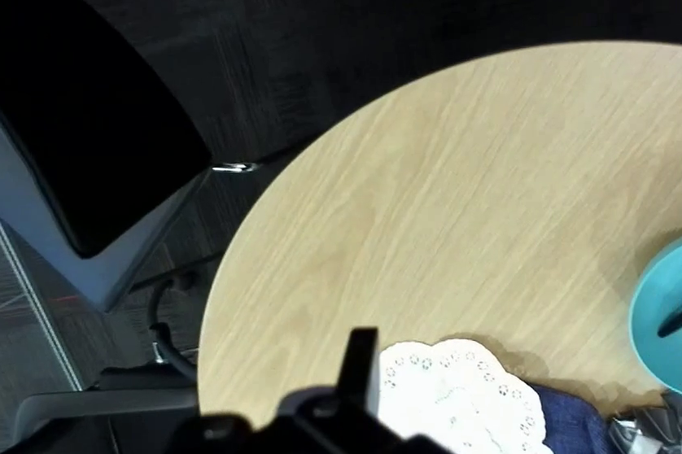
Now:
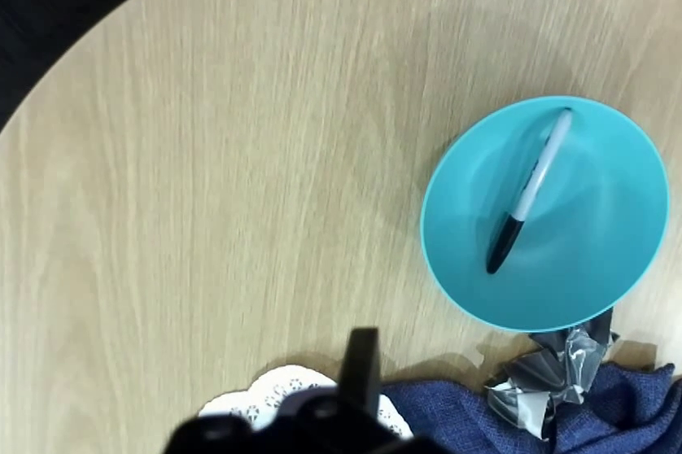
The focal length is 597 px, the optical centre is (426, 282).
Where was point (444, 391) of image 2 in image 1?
[577, 408]
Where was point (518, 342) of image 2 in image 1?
[650, 395]
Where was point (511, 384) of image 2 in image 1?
[635, 424]
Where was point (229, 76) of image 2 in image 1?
[542, 126]
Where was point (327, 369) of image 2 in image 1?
[497, 355]
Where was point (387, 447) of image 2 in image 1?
on the gripper
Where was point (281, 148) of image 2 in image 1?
[551, 187]
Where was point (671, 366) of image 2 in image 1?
out of view
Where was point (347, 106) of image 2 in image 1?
[614, 178]
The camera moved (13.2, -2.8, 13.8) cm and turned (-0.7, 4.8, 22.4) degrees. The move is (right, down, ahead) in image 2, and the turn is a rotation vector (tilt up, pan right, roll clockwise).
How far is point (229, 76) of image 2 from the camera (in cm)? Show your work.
In image 1: (542, 126)
Lens distortion: small
With the camera's turn undone = (542, 126) rotated by (0.7, -4.8, -22.4) degrees = (423, 97)
Shift in x = 423 - 229 = 194 px
Pixels from centre = 423 - 426 = -3 px
Depth = (focal length * move right - pixels from centre * move ahead) / shift = (597 * 13.2 - (-3) * 13.8) / 194 = (7880.4 - (-41.4)) / 194 = 7921.8 / 194 = 40.8 cm
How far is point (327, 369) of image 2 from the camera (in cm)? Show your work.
In image 1: (497, 355)
Lens distortion: small
With the camera's turn undone = (497, 355) rotated by (0.7, -4.8, -22.4) degrees = (469, 325)
Shift in x = 469 - 327 = 142 px
Pixels from centre = 469 - 426 = 43 px
Depth = (focal length * move right - pixels from centre * move ahead) / shift = (597 * 13.2 - 43 * 13.8) / 142 = (7880.4 - 593.4) / 142 = 7287 / 142 = 51.3 cm
